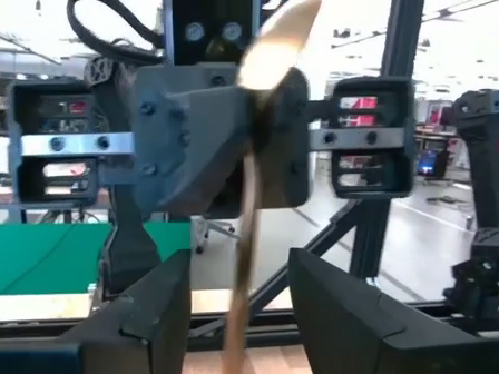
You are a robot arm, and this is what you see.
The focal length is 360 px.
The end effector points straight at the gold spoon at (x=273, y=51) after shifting 1 cm right and 6 cm up.
